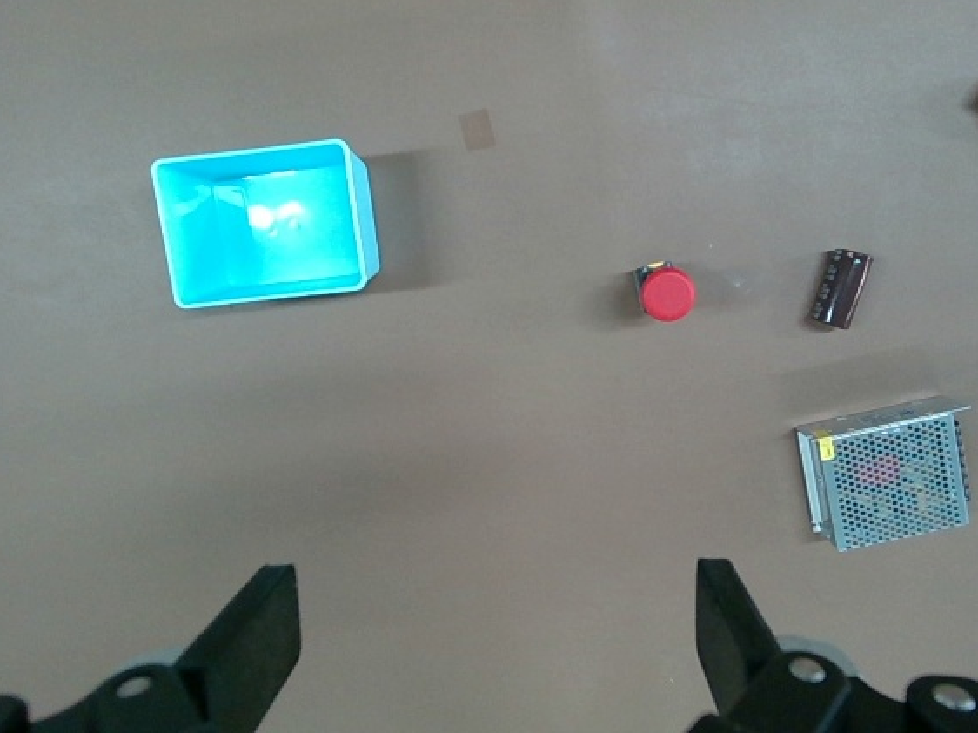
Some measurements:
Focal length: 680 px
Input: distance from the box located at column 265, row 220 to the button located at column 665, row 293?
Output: Best guess: 33.0 cm.
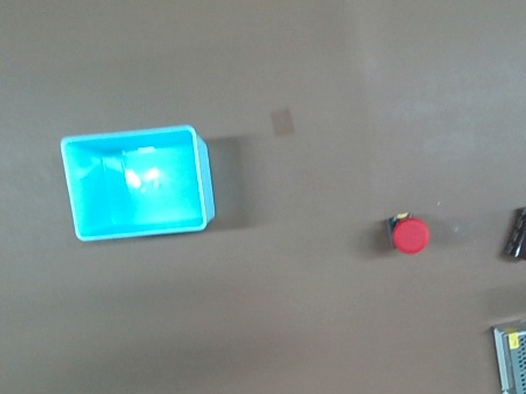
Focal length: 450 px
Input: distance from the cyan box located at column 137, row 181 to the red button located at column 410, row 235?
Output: Best guess: 33.1 cm.
